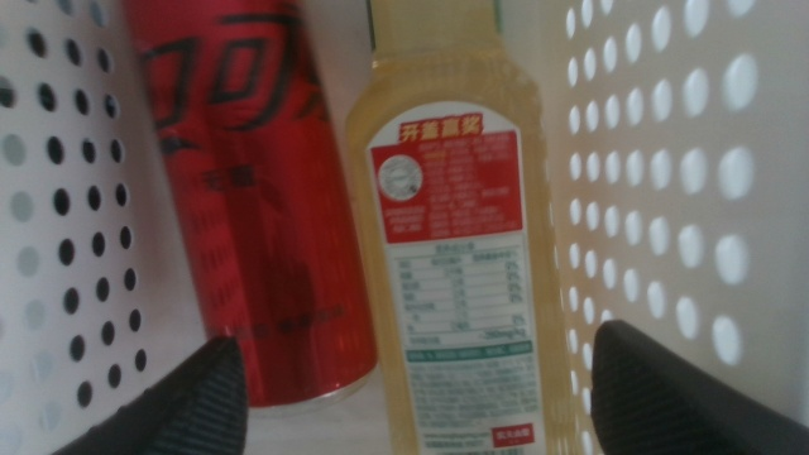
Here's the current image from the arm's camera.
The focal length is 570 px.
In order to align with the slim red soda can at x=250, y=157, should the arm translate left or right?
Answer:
left
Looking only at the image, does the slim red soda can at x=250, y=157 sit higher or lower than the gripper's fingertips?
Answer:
higher
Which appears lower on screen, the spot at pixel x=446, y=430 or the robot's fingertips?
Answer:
the spot at pixel x=446, y=430
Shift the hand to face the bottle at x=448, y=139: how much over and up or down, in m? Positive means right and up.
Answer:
(+0.008, +0.038)
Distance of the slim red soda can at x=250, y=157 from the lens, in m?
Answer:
0.174
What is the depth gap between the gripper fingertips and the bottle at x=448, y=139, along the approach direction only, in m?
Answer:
0.058
